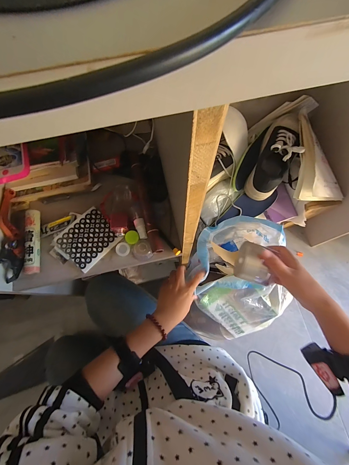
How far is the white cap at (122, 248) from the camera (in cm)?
39.4
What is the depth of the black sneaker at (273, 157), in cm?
60.8
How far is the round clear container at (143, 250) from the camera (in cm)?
38.9
